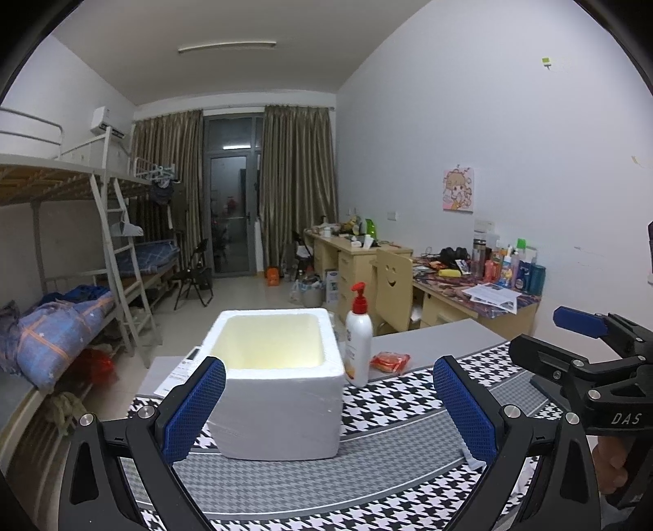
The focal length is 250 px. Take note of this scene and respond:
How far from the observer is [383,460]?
27.0cm

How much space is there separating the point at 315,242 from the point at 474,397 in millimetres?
2930

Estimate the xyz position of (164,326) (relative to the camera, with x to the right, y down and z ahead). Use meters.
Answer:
(-1.574, 0.399, 2.029)

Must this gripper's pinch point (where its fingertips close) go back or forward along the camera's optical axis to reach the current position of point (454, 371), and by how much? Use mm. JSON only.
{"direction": "back", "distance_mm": 45}

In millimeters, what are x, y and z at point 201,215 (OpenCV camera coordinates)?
(-1804, -991, 3184)

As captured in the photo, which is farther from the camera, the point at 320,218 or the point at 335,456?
the point at 320,218

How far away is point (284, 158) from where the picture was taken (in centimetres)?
322.1

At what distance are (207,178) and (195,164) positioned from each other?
29.0 cm

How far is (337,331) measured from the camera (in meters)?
2.123

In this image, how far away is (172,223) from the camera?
2661mm

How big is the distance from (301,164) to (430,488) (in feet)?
12.180

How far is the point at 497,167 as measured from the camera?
103.8cm

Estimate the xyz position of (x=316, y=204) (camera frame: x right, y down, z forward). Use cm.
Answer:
(-15.8, -116.5, 354.8)

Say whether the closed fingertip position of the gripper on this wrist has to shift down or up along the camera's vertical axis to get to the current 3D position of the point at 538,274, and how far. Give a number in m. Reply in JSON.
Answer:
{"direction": "up", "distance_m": 0.081}

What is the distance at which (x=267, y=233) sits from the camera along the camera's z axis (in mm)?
3435

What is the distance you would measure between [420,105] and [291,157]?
7.117ft

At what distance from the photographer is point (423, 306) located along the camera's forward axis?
108.7 centimetres

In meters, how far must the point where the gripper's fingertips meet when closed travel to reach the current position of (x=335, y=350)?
0.150

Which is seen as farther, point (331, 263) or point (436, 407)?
point (331, 263)

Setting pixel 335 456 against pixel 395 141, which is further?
pixel 395 141

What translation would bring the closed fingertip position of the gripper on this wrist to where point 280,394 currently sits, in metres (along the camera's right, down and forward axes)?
(-0.047, 0.075, 0.100)

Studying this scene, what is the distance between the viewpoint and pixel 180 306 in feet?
8.274

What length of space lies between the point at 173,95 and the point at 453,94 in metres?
3.600

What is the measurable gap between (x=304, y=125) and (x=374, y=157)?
1.495 meters

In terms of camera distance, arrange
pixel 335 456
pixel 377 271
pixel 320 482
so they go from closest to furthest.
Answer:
pixel 320 482
pixel 335 456
pixel 377 271

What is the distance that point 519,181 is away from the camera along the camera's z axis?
3.033 feet

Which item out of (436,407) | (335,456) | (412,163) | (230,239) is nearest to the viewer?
(335,456)
